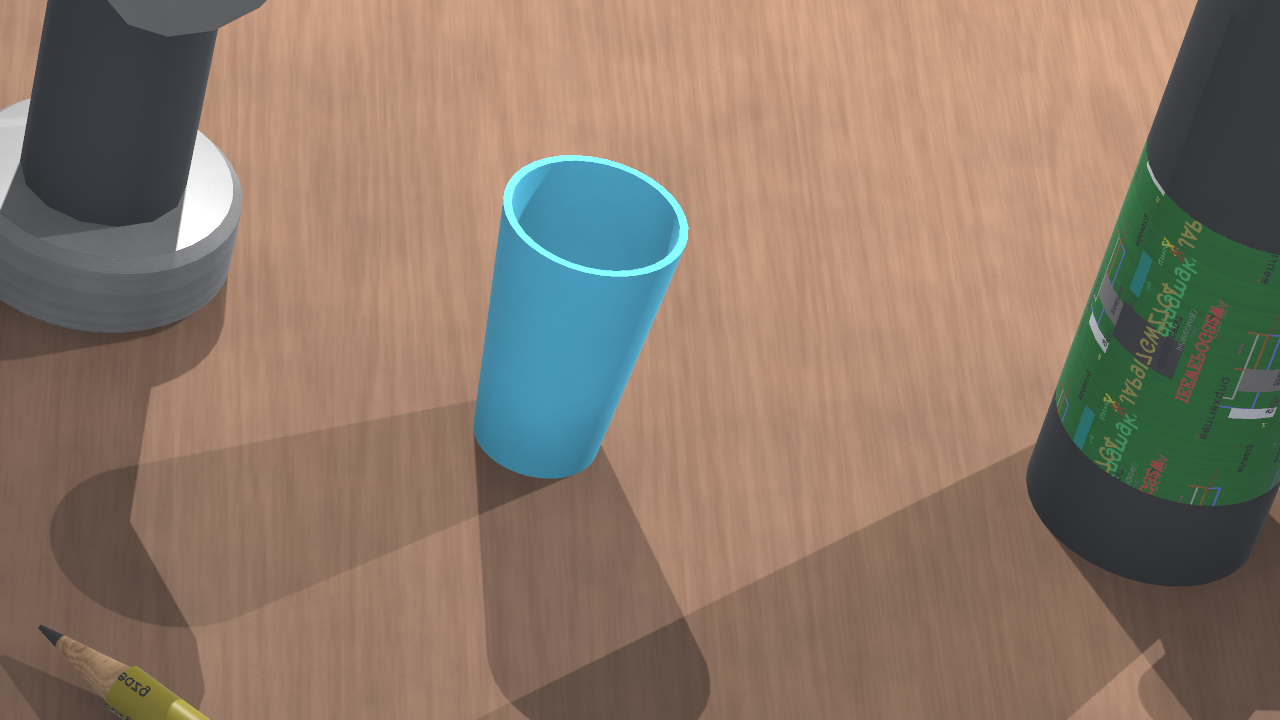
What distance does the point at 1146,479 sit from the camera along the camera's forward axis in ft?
5.410

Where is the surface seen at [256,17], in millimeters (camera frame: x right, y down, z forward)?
(-149, -133, 1818)

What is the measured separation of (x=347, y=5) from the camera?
6.028 feet

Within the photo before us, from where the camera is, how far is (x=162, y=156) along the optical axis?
1.634 metres

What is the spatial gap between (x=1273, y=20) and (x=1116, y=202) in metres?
0.320

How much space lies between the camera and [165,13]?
157.2 cm

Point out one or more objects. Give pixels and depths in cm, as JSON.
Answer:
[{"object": "cup", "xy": [570, 307], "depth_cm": 158.9}]

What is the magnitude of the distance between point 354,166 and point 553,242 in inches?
5.75

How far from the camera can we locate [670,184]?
1.795 metres

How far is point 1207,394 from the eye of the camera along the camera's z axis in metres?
1.621

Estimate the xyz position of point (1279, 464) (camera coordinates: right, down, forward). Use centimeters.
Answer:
(22.7, 3.7, 166.0)

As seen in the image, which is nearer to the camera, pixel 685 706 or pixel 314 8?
pixel 685 706

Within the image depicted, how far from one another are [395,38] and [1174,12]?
1.142 ft

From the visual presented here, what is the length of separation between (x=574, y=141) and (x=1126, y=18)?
10.98 inches

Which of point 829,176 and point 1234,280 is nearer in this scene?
point 1234,280

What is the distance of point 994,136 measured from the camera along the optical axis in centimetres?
186.6

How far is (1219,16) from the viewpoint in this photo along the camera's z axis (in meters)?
1.552

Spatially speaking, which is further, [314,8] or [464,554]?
[314,8]
